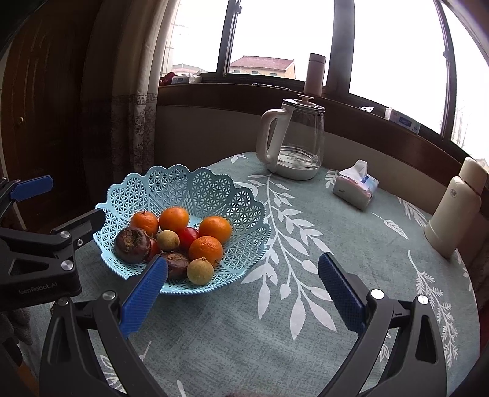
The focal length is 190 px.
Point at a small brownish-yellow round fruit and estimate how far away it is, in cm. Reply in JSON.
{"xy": [199, 270], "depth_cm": 16.8}
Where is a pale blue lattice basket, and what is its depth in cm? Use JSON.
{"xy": [204, 193], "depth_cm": 30.0}
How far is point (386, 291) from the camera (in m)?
0.193
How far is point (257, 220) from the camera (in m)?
0.249
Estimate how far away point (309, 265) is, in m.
0.234
